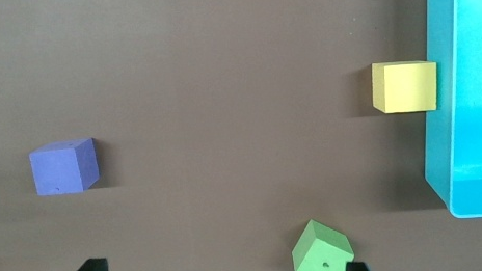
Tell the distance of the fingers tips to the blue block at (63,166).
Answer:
About 426 mm from the blue block at (63,166).
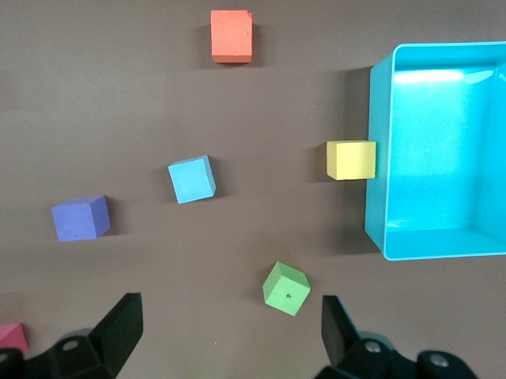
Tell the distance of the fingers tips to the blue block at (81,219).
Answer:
About 418 mm from the blue block at (81,219).
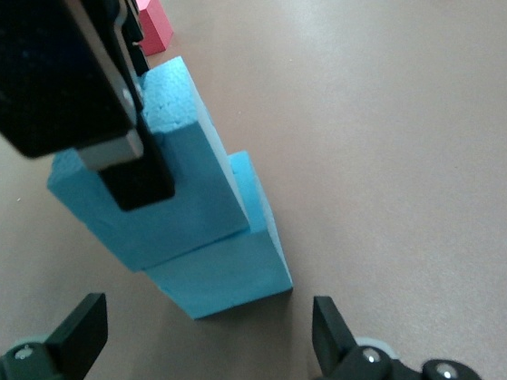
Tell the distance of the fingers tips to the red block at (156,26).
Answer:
About 404 mm from the red block at (156,26).
